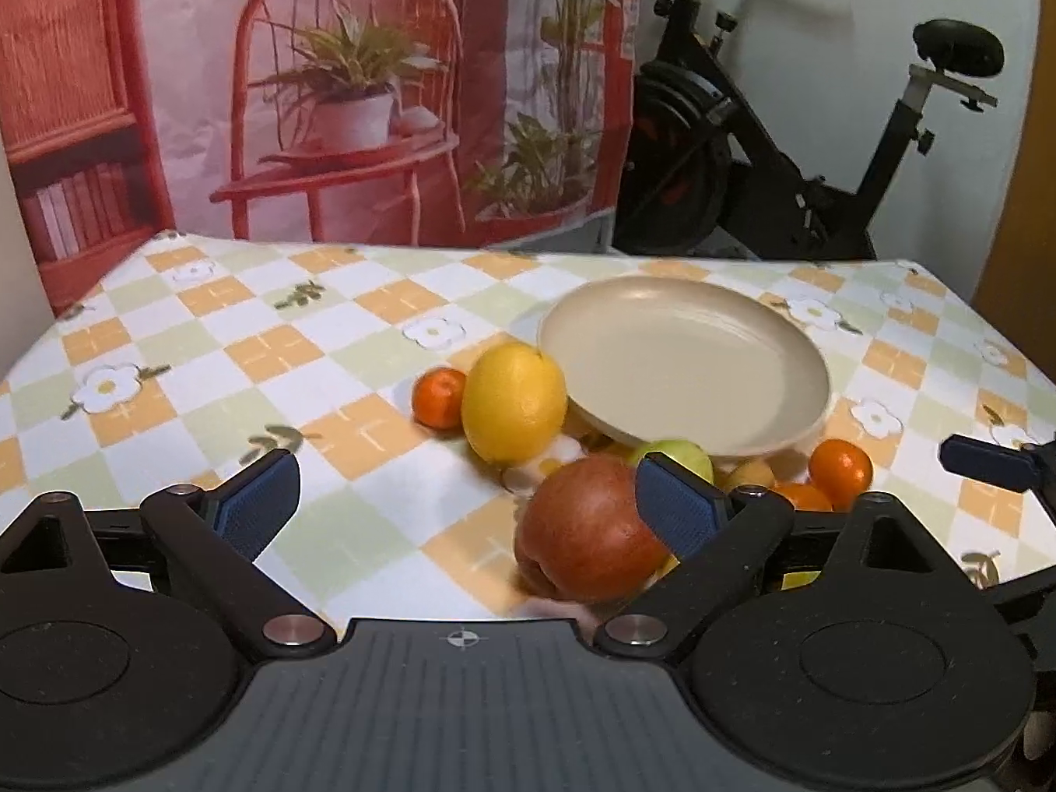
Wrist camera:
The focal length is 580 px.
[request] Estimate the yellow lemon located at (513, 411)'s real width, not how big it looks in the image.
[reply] 5.3 centimeters
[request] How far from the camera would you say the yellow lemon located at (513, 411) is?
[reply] 28.4 centimeters
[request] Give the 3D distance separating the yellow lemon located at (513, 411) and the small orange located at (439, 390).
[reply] 5.2 centimeters
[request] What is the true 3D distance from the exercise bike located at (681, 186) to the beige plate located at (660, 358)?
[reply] 110.1 centimeters
